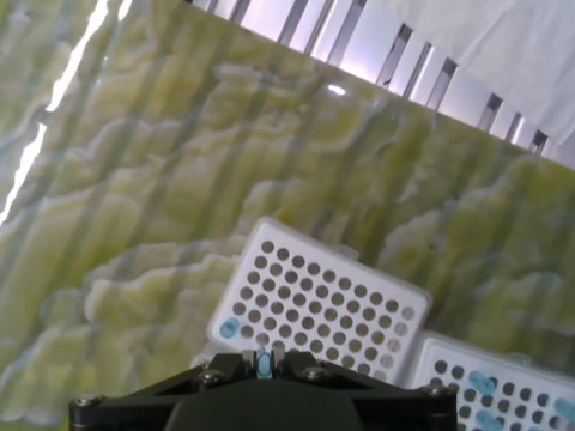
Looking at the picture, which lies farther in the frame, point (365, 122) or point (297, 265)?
point (365, 122)

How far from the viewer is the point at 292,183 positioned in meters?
0.373

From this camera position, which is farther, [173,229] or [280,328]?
[173,229]

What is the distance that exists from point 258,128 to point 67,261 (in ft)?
0.540

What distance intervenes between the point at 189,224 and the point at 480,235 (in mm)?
205

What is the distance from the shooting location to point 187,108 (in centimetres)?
37.5

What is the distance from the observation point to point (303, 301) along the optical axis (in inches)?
12.62

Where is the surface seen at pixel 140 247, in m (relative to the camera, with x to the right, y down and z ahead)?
(-0.105, 0.024, 0.369)

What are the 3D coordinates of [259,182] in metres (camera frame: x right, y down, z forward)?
(-0.020, -0.022, 0.373)

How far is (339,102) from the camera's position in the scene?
1.235 feet

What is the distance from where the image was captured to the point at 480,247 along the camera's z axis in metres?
0.373

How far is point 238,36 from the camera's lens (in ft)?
1.243

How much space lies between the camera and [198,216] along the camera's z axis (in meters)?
0.371

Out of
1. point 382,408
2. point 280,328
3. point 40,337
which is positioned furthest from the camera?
point 40,337

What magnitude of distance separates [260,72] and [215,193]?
0.093 metres

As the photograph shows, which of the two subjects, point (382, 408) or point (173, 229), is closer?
point (382, 408)

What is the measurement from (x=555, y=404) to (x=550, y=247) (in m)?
0.109

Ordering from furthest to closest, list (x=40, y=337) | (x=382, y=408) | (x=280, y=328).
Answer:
(x=40, y=337)
(x=280, y=328)
(x=382, y=408)

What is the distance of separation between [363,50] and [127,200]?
0.200 metres

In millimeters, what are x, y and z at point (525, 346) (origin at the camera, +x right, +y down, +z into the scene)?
(164, 91, 370)

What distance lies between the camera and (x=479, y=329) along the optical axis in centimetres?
37.0

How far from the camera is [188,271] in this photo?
0.369 m

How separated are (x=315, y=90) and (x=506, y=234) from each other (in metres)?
0.168
